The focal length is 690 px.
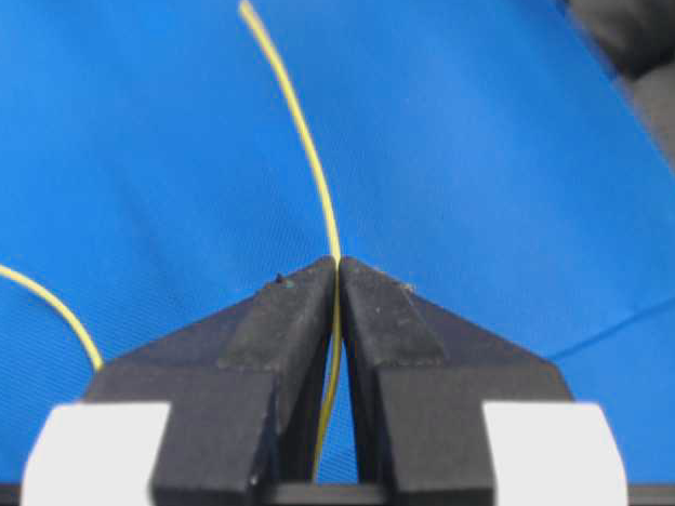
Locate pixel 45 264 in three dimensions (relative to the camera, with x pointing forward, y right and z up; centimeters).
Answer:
(23.3, -9.9, -0.4)

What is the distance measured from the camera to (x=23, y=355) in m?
0.224

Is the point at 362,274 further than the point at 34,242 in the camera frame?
No

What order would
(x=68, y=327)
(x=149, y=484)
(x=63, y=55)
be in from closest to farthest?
(x=149, y=484)
(x=68, y=327)
(x=63, y=55)

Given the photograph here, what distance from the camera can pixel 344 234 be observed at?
24.5 centimetres

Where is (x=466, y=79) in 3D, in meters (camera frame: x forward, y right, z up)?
(0.265, 0.050, 0.067)

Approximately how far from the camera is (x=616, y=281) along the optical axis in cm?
25.2

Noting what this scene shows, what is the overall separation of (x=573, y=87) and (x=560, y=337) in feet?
0.325

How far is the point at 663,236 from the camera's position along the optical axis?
0.258 m

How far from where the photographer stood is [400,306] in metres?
0.110

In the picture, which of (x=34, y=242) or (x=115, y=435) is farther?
(x=34, y=242)

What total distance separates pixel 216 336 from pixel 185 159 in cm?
16.6

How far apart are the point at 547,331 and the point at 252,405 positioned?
0.633 feet

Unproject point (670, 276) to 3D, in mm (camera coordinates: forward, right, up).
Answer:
(255, 123, -9)

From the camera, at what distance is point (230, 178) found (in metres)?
0.247

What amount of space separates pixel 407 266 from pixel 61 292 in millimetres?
119

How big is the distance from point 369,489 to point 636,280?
21.1cm

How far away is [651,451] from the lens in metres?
0.234

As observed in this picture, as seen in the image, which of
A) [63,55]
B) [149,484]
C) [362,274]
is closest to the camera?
[149,484]

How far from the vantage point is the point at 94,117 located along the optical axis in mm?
249

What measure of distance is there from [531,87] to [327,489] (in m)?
0.228

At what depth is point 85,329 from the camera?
0.228 meters

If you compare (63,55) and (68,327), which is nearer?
(68,327)
